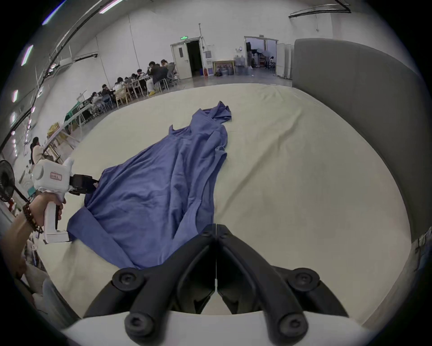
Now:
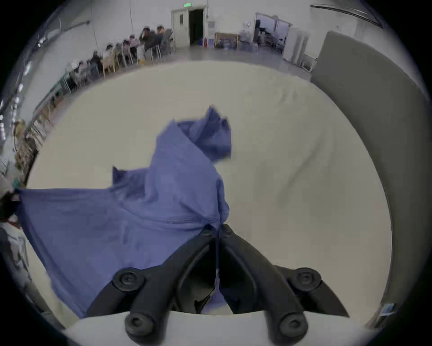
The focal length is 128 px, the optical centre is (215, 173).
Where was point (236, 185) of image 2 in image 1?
[236, 126]
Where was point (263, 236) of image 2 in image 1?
[254, 140]
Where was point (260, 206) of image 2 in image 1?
[250, 131]
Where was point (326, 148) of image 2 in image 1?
[293, 113]
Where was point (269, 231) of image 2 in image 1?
[256, 139]
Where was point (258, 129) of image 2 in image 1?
[247, 109]
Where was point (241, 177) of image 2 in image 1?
[238, 124]
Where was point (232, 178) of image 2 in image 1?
[234, 124]
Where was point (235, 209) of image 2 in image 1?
[237, 133]
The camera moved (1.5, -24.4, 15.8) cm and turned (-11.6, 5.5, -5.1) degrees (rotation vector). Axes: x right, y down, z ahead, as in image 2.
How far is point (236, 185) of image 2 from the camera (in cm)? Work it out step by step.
Match in image 1: (236, 126)
Lens distortion: small
With the camera's turn undone = (236, 126) rotated by (11.6, -5.5, 5.1) degrees = (231, 96)
Parallax in y = 96 - 185 = -89 px
Pixels from centre = 96 - 173 = -77 px
Depth = (focal length · move down - pixels from centre · move ahead) / parallax = (128 · (-24.4) - (-77) · 15.8) / (-89) = (-3123.2 - (-1216.6)) / (-89) = -1906.6 / (-89) = 21.4 cm
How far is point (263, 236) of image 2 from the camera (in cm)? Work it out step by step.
Match in image 1: (254, 140)
Lens distortion: too large to triangulate
Depth by eye ≈ 16.8 cm
